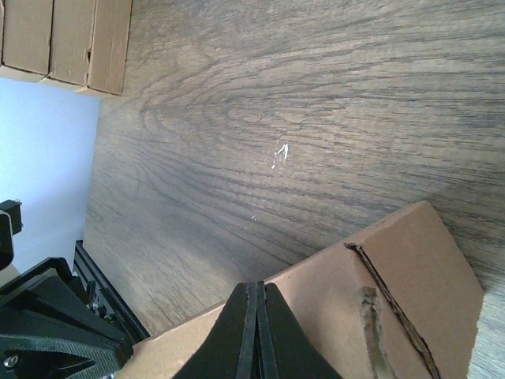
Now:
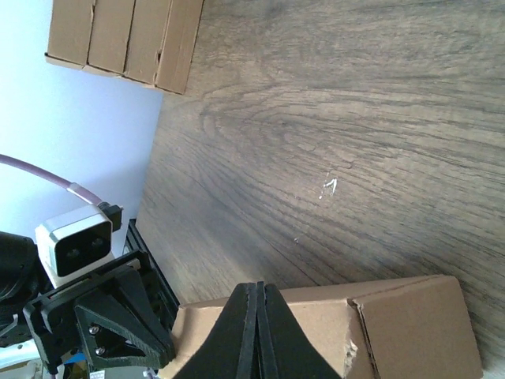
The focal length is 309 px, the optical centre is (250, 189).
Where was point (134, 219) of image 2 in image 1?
[81, 240]
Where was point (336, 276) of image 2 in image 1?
[300, 247]
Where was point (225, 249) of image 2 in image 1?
[180, 247]
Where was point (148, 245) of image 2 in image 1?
[99, 264]
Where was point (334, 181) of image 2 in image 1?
[285, 146]
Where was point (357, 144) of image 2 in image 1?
[304, 103]
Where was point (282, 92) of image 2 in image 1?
[221, 69]
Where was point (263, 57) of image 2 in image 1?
[198, 38]
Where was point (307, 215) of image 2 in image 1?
[262, 189]
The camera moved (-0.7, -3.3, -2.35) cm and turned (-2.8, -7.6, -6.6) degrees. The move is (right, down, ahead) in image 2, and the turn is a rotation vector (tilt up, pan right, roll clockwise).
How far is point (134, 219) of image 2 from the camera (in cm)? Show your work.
In image 1: (81, 240)
Lens distortion: small
Corrected for the turn = (81, 240) rotated by (2.8, 7.6, 6.6) degrees = (128, 206)
Shift in y = 206 - 219 = -13 px
Pixels from centre = 206 - 189 = 17 px
Depth = (focal length × move down - pixels from centre × move ahead) / shift = (309 × (-3.3) - 17 × (-2.35)) / (-13) = (-1019.7 - (-39.95)) / (-13) = -979.75 / (-13) = 75.4 cm
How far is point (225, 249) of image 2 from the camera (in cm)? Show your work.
In image 1: (180, 247)
Lens distortion: small
Corrected for the turn = (180, 247) rotated by (2.8, 7.6, 6.6) degrees = (217, 225)
Shift in y = 225 - 249 = -24 px
Pixels from centre = 225 - 189 = 36 px
Depth = (focal length × move down - pixels from centre × move ahead) / shift = (309 × (-3.3) - 36 × (-2.35)) / (-24) = (-1019.7 - (-84.6)) / (-24) = -935.1 / (-24) = 39.0 cm
